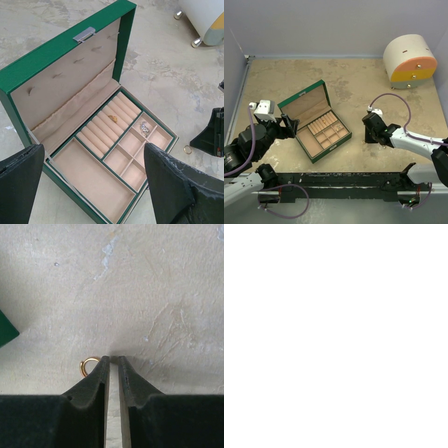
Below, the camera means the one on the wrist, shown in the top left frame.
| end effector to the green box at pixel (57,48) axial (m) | 0.118 |
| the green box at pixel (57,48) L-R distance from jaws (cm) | 4.2 left |
